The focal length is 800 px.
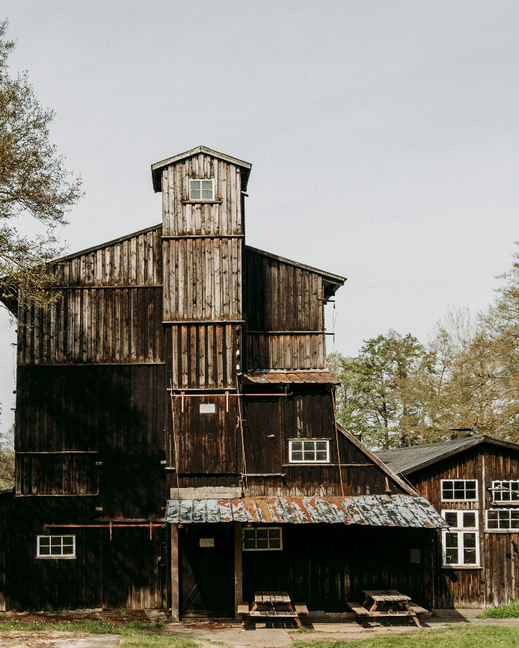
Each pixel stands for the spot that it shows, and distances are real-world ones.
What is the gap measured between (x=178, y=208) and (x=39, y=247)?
4.16 m

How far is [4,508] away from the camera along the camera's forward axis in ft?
74.5

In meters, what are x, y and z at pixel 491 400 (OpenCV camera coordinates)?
(11.73, 3.85, 41.69)

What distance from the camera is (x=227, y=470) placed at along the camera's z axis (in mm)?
22513

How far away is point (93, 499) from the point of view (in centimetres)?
2282

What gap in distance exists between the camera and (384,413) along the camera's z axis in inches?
2137

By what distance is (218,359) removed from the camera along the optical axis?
2282 centimetres

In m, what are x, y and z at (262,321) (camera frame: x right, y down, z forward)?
(0.06, -0.07, 23.86)

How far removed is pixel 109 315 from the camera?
76.5 feet

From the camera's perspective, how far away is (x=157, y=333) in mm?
23258

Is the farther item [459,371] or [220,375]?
[459,371]

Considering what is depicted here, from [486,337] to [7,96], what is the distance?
29.9 m

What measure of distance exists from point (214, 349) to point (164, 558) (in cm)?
611

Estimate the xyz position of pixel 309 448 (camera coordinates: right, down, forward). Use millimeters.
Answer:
(1411, 3507, 23007)

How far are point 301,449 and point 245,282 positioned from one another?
514 centimetres

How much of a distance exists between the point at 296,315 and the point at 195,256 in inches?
137

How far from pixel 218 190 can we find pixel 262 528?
32.1 ft

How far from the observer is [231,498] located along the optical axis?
870 inches

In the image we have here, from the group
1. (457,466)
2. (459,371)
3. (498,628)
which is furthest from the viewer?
(459,371)

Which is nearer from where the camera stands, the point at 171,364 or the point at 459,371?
the point at 171,364

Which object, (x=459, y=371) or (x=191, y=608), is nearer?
(x=191, y=608)

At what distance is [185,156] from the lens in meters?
23.5

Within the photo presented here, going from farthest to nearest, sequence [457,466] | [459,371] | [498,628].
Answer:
[459,371]
[457,466]
[498,628]
